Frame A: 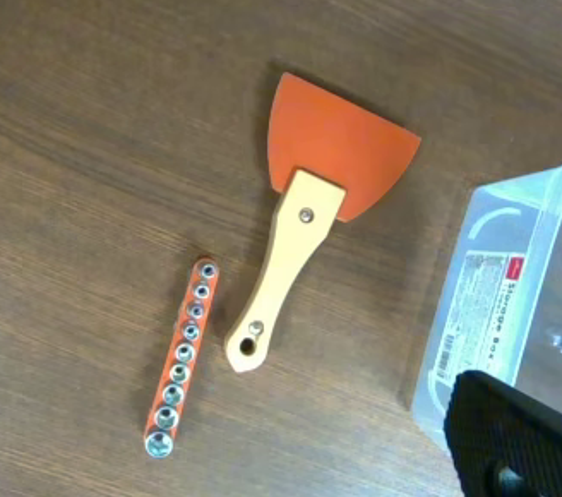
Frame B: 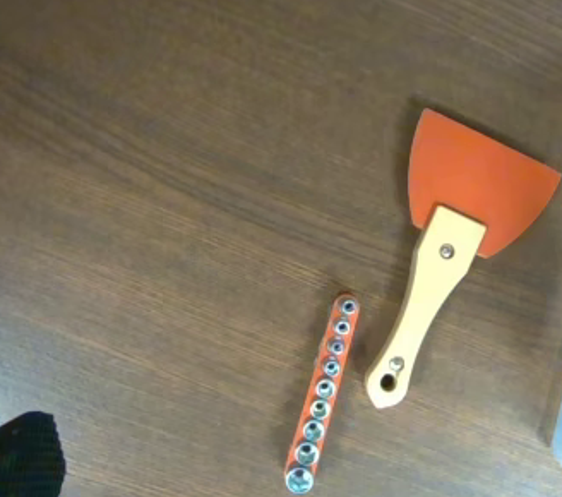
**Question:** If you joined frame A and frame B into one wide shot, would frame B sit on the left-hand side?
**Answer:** yes

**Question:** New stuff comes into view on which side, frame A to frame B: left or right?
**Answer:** left

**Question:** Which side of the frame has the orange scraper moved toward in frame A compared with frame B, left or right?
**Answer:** left

